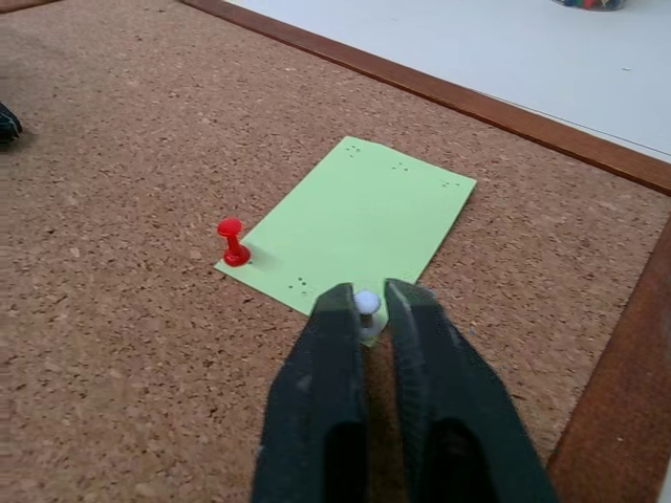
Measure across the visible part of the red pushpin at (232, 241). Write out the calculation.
True size: about 1.4 cm
Endpoints: (227, 218), (239, 265)
Apparent size = sqrt((239 - 227)^2 + (265 - 218)^2) = 49 px
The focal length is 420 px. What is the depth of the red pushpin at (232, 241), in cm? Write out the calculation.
Distance from the camera = focal length * true size / apparent size = 420 * 1.4 / 49 = 12.0 cm
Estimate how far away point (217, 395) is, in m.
0.093
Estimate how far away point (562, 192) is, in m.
0.143
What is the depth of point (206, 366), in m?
0.098
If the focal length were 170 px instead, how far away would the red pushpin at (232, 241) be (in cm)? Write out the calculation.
Distance from the camera = focal length * true size / apparent size = 170 * 1.4 / 49 = 4.9 cm
